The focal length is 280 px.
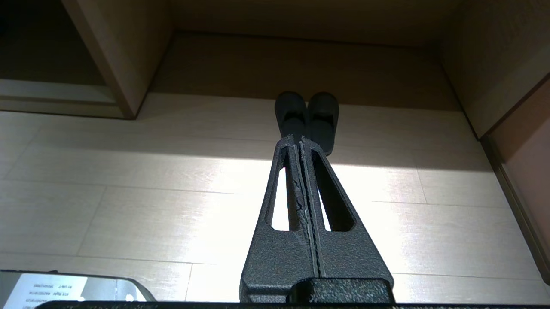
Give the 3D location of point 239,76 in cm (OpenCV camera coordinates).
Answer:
(-13.5, -30.3, 107.2)

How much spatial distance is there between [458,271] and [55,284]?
0.84m

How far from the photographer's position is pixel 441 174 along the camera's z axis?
85.6 cm

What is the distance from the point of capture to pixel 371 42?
121.9 centimetres

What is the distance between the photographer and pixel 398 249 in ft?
2.35

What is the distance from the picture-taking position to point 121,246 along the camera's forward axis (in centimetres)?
69.3

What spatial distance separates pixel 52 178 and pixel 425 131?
118.1 cm

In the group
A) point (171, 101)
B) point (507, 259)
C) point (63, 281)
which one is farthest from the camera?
point (171, 101)

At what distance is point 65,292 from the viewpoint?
40.7cm

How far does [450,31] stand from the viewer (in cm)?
110.3

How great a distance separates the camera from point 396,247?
2.361 feet

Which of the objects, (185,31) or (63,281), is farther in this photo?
(185,31)

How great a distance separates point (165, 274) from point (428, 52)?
4.342 ft

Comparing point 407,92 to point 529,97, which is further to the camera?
point 407,92

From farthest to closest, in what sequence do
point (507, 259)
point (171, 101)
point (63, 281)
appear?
point (171, 101), point (507, 259), point (63, 281)

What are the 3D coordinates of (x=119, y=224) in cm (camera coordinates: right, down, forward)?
(-40.8, 18.4, 72.4)

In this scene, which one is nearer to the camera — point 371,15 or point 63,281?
point 63,281

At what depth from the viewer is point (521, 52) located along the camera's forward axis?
773 millimetres

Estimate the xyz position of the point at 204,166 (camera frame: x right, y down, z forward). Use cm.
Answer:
(-21.2, 3.5, 83.7)

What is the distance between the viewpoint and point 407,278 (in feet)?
2.22

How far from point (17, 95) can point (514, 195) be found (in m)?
1.52

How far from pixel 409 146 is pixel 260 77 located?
59.4 centimetres

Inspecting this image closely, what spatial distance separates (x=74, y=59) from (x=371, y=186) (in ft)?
3.59
